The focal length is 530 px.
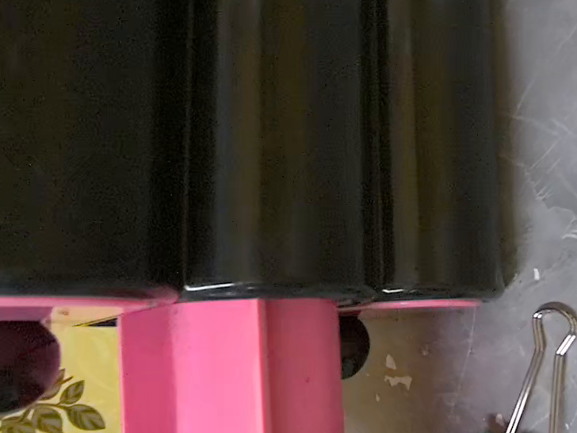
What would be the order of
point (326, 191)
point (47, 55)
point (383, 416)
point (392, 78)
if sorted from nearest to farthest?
point (47, 55) → point (326, 191) → point (392, 78) → point (383, 416)

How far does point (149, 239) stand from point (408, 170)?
8.2 centimetres

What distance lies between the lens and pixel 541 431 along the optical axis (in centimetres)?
18.3

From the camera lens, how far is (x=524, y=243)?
200mm

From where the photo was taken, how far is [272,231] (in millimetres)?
159

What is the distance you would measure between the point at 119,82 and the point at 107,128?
1.1 cm

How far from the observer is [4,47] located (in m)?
0.141

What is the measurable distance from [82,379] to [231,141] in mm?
678

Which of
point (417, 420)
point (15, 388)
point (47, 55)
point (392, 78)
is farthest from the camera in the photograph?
point (417, 420)

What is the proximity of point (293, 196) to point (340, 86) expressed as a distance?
3.6 cm

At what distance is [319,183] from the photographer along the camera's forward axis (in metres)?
0.164

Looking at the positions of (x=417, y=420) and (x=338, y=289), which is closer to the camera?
(x=338, y=289)

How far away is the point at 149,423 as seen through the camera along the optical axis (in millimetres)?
309

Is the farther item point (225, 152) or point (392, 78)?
point (392, 78)

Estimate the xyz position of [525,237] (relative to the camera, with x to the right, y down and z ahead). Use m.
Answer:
(0.093, 0.007, 0.199)

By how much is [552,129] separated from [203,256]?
132mm

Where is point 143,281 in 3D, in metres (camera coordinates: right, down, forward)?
(-0.032, 0.015, 0.148)

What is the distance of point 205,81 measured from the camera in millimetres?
164

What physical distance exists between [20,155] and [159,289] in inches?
1.52

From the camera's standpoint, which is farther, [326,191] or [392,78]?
[392,78]

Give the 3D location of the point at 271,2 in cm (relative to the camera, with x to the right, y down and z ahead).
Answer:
(-0.3, -5.6, 16.6)

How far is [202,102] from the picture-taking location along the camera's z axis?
163 mm

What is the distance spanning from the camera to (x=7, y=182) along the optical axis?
0.137m
